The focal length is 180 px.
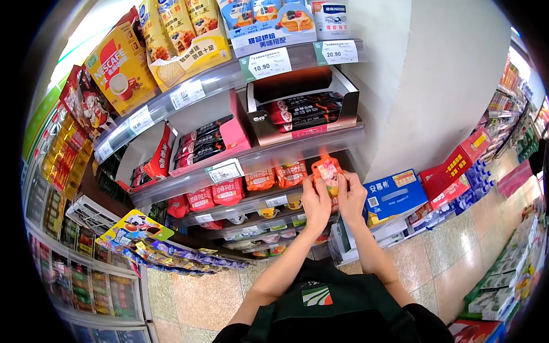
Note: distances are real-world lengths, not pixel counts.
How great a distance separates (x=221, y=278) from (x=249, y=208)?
1.222 metres

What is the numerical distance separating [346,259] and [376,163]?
55.7cm

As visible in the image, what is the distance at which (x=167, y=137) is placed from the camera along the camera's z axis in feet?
1.107

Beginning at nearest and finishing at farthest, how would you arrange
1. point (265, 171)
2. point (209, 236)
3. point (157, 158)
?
point (157, 158), point (265, 171), point (209, 236)

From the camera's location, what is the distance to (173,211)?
468mm

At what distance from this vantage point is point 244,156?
1.056 feet

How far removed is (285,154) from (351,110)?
0.717 feet

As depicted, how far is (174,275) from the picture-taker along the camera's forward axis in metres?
1.321

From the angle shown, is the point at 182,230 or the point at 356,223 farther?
the point at 182,230

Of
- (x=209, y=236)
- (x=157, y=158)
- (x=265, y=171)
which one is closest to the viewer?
(x=157, y=158)

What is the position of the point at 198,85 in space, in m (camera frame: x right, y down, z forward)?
(-0.137, -0.136, 0.211)

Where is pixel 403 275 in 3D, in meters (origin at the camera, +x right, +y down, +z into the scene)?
(0.998, 0.870, 1.127)

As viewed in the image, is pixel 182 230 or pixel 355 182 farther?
pixel 182 230

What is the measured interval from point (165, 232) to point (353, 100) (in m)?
0.532

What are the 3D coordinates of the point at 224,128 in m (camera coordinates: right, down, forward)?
(-0.104, -0.076, 0.257)

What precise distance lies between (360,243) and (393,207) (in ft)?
0.679

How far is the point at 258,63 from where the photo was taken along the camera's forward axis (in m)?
0.211

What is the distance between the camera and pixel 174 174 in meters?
0.311

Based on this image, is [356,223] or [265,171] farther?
[265,171]

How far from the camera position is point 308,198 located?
0.370 m

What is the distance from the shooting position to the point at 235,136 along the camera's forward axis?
0.285 metres

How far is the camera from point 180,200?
0.479 meters

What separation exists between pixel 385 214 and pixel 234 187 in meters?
0.446
